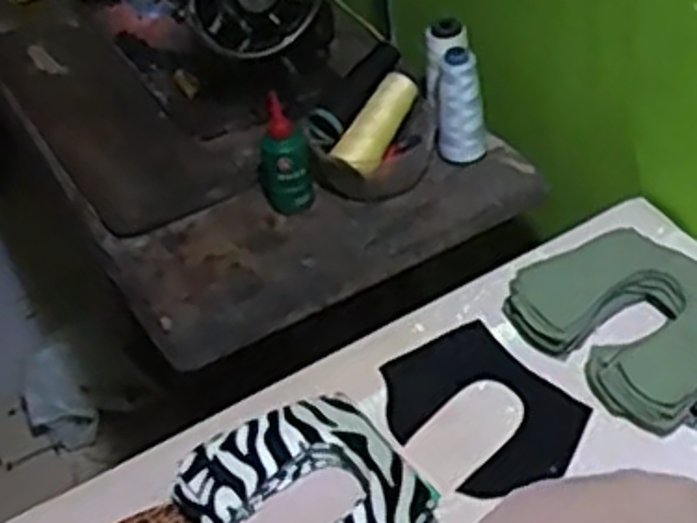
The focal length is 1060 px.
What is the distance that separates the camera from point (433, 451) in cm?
76.6

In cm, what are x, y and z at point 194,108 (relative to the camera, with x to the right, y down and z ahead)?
(-15.2, -15.2, 106.9)

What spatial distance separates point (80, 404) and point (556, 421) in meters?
1.124

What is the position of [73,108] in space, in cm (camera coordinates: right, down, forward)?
(-32.7, -18.3, 129.5)

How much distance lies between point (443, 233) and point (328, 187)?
11.8cm

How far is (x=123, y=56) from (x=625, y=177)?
59.1 cm

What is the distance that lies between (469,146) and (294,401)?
34.7 centimetres

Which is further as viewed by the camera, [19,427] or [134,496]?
[19,427]

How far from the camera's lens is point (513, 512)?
2.307ft

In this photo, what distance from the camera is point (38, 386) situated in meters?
1.702

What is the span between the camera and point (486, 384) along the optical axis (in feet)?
2.616

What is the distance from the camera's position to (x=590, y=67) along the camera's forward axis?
3.044 ft

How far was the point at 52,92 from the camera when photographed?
4.168ft

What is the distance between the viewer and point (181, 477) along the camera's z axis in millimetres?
741

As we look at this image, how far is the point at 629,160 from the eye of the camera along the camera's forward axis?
923 mm

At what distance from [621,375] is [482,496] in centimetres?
13.5

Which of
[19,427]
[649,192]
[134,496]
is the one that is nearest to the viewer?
[134,496]

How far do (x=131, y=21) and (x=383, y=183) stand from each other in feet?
1.464

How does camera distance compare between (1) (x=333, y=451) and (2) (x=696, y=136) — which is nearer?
(1) (x=333, y=451)

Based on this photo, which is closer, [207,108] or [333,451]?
[333,451]

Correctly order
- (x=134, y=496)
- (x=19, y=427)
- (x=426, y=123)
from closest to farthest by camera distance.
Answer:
1. (x=134, y=496)
2. (x=426, y=123)
3. (x=19, y=427)

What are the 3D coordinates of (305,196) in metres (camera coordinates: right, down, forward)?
(-0.039, -0.061, 0.988)

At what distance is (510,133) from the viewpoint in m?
1.031
